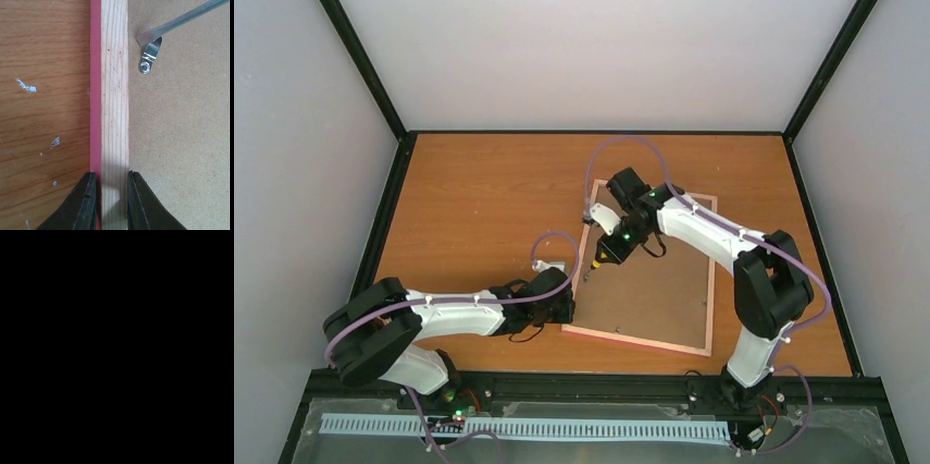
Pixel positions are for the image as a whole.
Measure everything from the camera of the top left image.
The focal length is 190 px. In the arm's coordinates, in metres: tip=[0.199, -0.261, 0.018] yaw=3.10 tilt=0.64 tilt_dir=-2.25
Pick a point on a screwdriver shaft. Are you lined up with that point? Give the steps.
Screwdriver shaft: at (182, 19)
Where the gripper would land if lowered vertically: (111, 184)
Error right in the image ≈ 0.046 m
Error up in the image ≈ 0.095 m
Image right, in the arm's axes = (cos(yaw), sin(yaw)) = (cos(3.10), sin(3.10)) = (-0.999, 0.042)
Image up, in the arm's axes = (-sin(yaw), cos(yaw)) = (-0.042, -0.999)
Move = error right · image right + error up · image up = 0.046 · (-0.999, 0.042) + 0.095 · (-0.042, -0.999) = (-0.050, -0.093) m
New position = tip + move = (0.199, -0.261) + (-0.050, -0.093) = (0.149, -0.354) m
Length of the move = √((-0.050)² + (-0.093)²) = 0.106 m
Lined up (within 0.02 m)? 0.106 ≥ 0.02, so no
